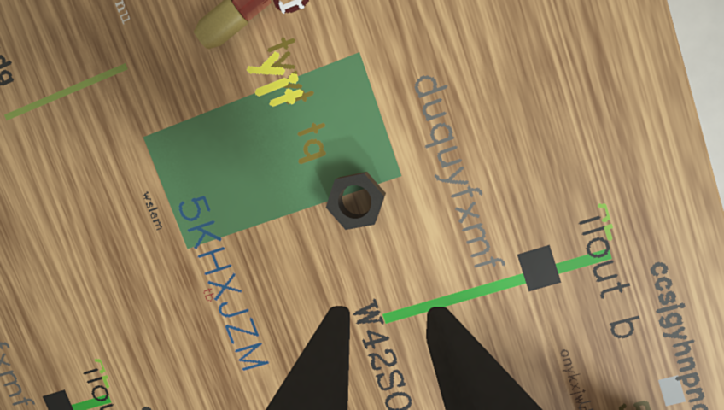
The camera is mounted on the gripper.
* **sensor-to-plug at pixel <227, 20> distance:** 21 cm.
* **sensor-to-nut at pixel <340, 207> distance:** 22 cm.
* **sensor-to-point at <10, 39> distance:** 24 cm.
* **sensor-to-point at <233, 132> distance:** 23 cm.
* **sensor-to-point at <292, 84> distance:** 23 cm.
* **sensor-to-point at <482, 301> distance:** 23 cm.
